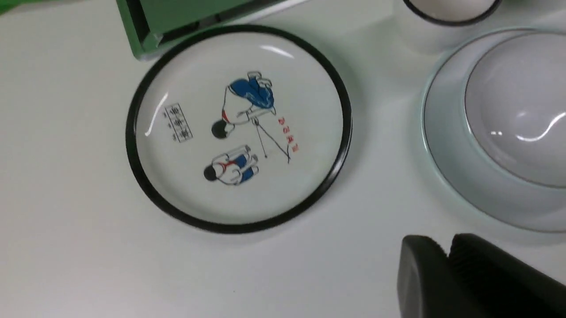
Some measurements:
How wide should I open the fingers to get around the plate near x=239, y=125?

Roughly 0.186 m

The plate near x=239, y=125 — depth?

Roughly 0.347 m

